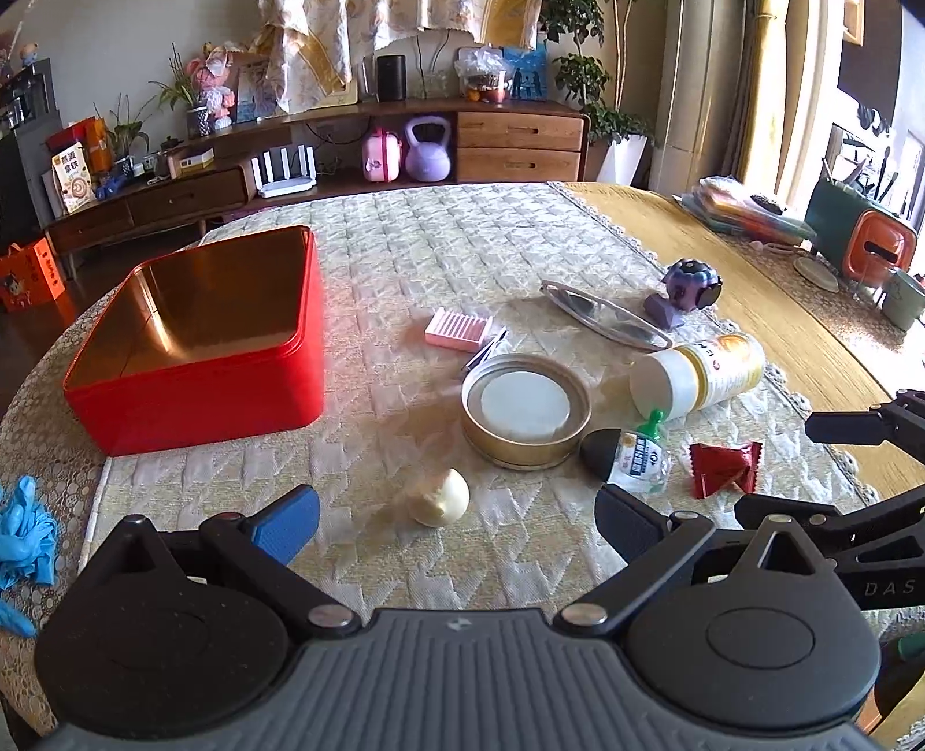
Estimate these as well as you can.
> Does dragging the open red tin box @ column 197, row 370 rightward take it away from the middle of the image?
no
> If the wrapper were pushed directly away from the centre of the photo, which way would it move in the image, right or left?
right
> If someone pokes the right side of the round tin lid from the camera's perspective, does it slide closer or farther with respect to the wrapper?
farther
